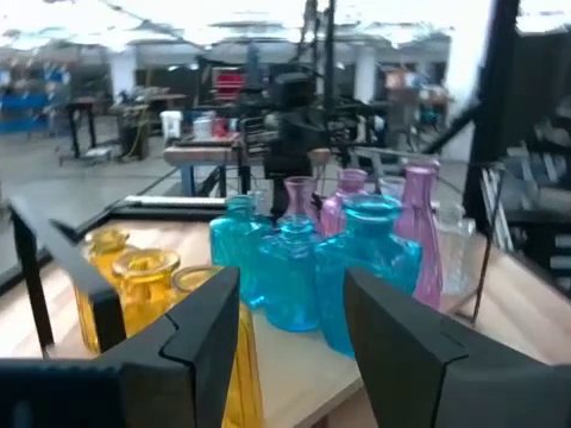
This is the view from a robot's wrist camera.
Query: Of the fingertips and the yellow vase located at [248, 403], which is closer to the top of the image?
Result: The fingertips.
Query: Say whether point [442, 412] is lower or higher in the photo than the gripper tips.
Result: Lower.
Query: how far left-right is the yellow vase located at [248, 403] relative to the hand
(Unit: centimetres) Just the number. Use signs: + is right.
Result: -1.9
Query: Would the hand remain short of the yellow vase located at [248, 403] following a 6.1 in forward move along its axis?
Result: No.
